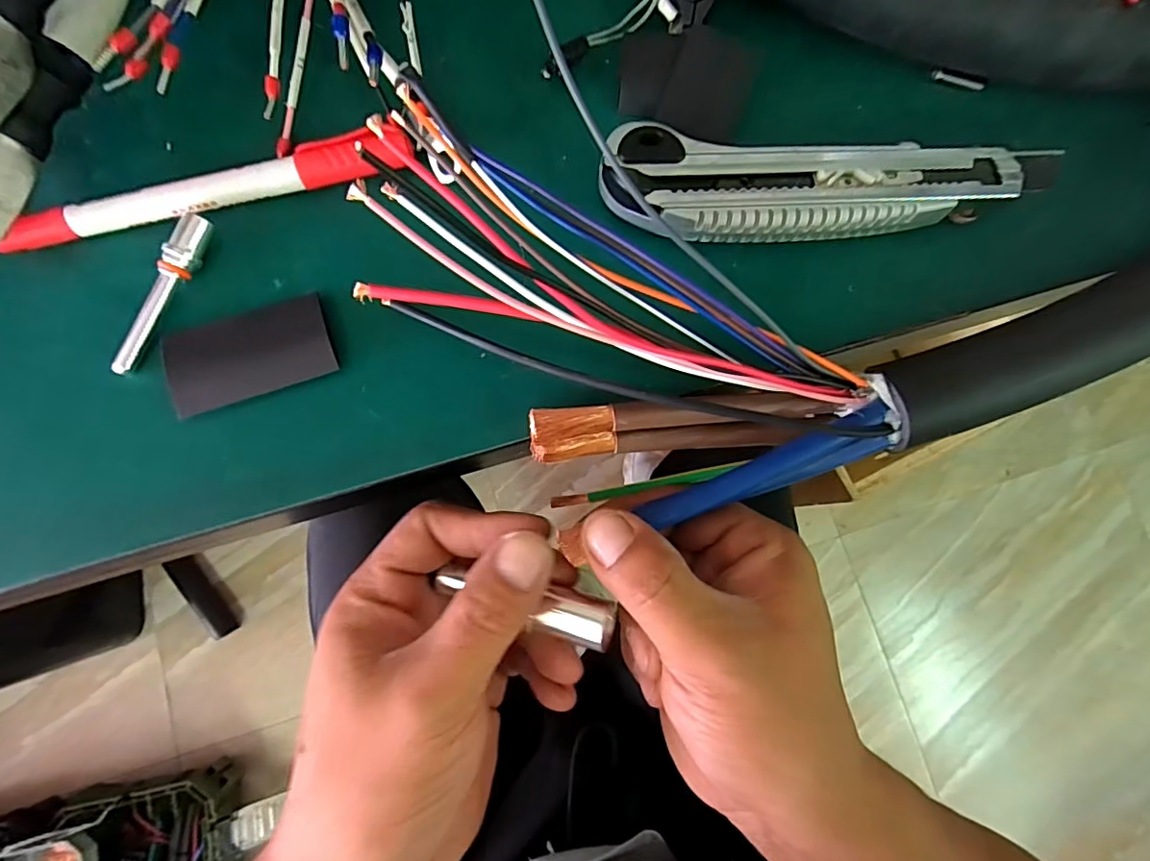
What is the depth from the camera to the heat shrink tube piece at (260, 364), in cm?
17.9
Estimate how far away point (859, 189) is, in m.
0.191
